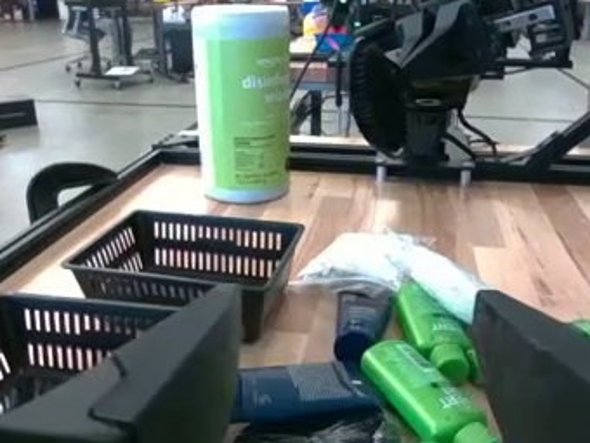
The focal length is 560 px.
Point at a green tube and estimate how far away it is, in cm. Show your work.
Position in the image: (446, 419)
Edges: (413, 428), (450, 386)
Size in the image = sqrt((450 - 413)**2 + (428 - 386)**2) = 56 px
Real size ~ 3.3 cm
Distance = focal length * real size / size in the image = 560 * 3.3 / 56 = 33.0 cm
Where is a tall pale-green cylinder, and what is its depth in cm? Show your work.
Position in the image: (242, 32)
Edges: (241, 6), (241, 202)
Size in the image = 202 - 6 = 196 px
Real size ~ 21.6 cm
Distance = focal length * real size / size in the image = 560 * 21.6 / 196 = 61.7 cm
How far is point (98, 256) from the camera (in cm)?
44.8
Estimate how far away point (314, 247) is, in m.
0.561
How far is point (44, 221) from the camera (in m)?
0.578
